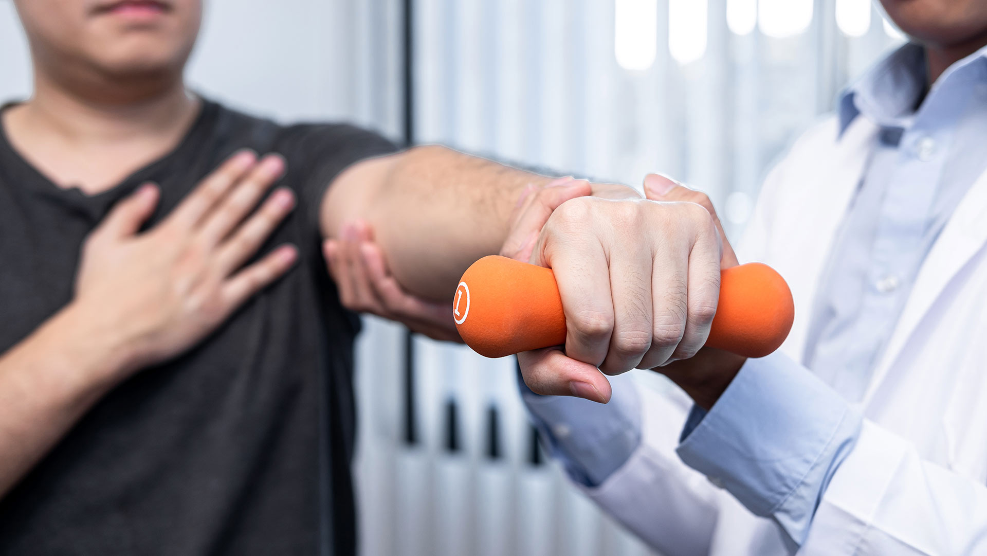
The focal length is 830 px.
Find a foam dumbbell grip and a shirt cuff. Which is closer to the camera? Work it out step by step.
Foam dumbbell grip: at (538, 312), depth ~ 42.4 cm
Shirt cuff: at (774, 441), depth ~ 56.8 cm
Compare the depths: 42.4 < 56.8
Closer: foam dumbbell grip
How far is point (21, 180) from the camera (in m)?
0.77
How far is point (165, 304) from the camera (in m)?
0.74
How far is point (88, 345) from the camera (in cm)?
71.1
